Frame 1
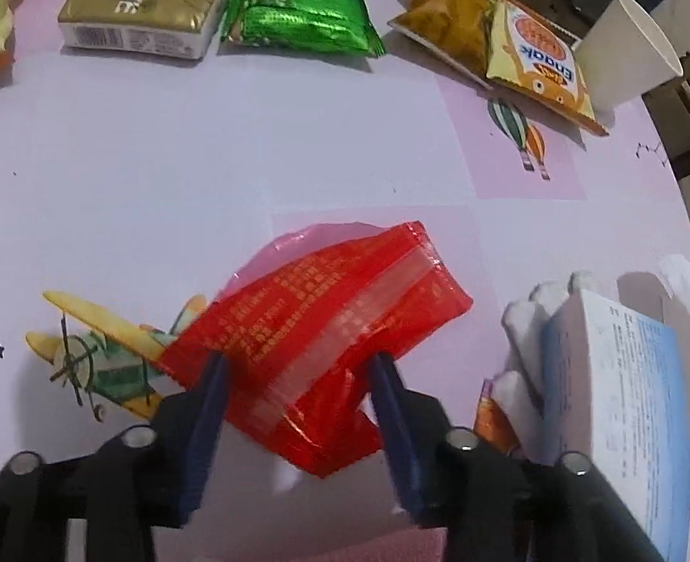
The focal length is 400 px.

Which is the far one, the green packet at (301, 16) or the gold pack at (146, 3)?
The green packet
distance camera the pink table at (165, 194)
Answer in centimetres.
Approximately 13.3 centimeters
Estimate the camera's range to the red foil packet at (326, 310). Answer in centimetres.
Approximately 11.7 centimeters
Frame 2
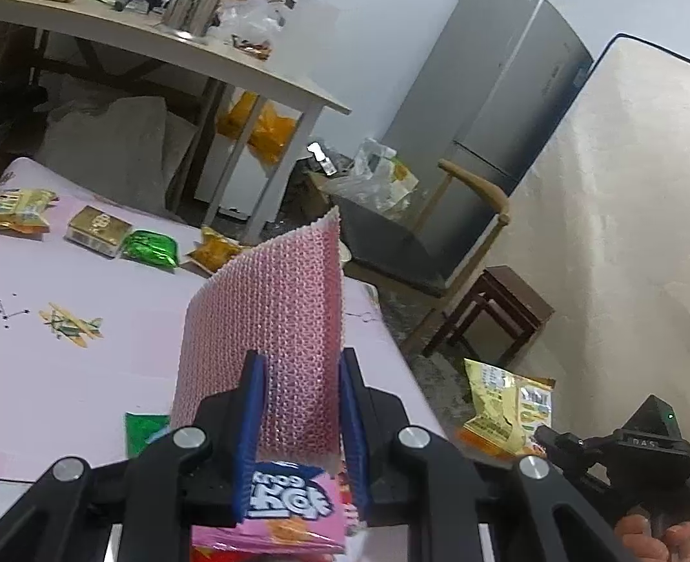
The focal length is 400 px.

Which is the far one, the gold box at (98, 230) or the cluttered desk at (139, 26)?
The cluttered desk
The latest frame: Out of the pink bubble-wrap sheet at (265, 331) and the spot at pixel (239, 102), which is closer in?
The pink bubble-wrap sheet at (265, 331)
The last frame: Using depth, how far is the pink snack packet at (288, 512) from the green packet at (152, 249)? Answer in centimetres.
Approximately 36.5 centimeters
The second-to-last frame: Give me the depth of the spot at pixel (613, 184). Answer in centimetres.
Approximately 22.3 centimeters
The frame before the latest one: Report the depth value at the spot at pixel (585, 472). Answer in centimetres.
Approximately 7.0 centimeters
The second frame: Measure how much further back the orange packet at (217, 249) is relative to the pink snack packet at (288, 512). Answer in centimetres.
Approximately 29.3 centimeters
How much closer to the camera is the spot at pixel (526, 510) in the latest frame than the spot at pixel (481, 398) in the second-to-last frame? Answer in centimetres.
9.6 centimeters
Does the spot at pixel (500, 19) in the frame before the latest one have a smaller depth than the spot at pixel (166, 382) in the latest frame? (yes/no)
Yes
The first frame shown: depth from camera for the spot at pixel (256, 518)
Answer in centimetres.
Approximately 11.9 centimeters
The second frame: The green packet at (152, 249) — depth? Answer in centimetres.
Approximately 45.4 centimeters
